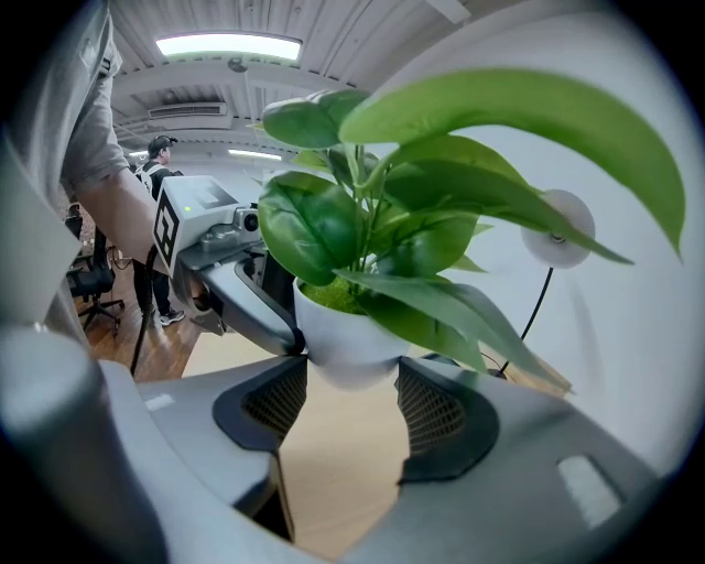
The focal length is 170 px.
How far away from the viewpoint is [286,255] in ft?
0.253

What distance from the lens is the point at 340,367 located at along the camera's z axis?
89 mm

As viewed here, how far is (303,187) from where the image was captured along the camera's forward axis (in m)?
0.074

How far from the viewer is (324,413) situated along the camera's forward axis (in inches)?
10.38

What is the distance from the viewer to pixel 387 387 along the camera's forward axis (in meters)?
0.345

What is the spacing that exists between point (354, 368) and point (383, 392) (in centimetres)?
32.5

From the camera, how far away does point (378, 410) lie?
28.5 cm

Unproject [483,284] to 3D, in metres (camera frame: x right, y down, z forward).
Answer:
(0.553, 0.027, 0.607)

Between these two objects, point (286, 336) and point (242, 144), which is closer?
point (286, 336)

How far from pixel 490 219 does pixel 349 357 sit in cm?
81.8

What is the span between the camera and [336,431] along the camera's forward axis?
0.233 metres

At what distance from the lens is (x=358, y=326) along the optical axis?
0.250 ft

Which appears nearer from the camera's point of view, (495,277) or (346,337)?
(346,337)

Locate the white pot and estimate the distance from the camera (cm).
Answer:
(347, 336), 7.9 cm

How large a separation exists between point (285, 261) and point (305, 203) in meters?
0.030

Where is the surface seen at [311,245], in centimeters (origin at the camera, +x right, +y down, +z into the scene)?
(-2.0, -1.6, 7.8)

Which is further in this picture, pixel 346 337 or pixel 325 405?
pixel 325 405
